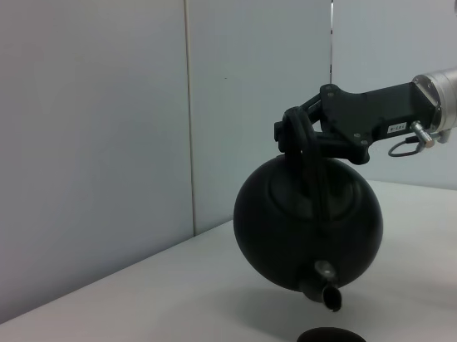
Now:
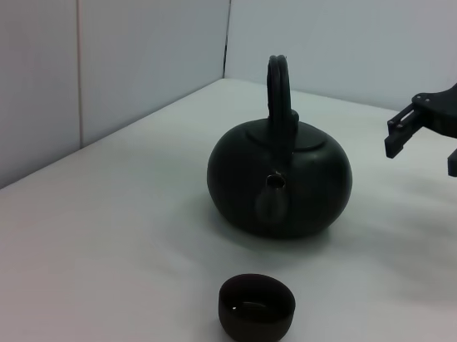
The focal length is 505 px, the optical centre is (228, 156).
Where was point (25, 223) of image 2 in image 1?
[142, 292]
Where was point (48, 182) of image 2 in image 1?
[164, 262]
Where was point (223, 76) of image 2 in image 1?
hidden
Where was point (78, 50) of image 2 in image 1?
[191, 152]
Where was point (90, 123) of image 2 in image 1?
[202, 214]
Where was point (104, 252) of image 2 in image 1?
[203, 314]
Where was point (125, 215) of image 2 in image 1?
[225, 286]
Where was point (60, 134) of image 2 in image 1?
[176, 223]
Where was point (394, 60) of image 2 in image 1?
out of view
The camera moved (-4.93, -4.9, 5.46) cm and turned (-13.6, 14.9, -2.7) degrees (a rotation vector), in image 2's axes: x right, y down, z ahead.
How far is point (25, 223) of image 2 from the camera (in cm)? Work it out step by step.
In image 1: (142, 292)
Lens distortion: small
With the camera's turn undone = (142, 292) rotated by (13.6, -14.9, 2.7) degrees = (-1, 167)
Shift in y = 167 - 223 = -56 px
Pixels from centre = 167 - 156 = 11 px
Depth = (focal length * move down - pixels from centre * move ahead) / shift = (505 * (-4.9) - 11 * 5.46) / (-56) = (-2474.5 - 60.06) / (-56) = -2534.56 / (-56) = 45.3 cm
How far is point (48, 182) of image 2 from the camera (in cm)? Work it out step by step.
In image 1: (164, 262)
Lens distortion: small
With the camera's turn undone = (164, 262) rotated by (13.6, -14.9, 2.7) degrees = (23, 137)
Shift in y = 137 - 182 = -45 px
Pixels from centre = 137 - 156 = -19 px
Depth = (focal length * move down - pixels from centre * move ahead) / shift = (505 * (-4.9) - (-19) * 5.46) / (-45) = (-2474.5 - (-103.74)) / (-45) = -2370.76 / (-45) = 52.7 cm
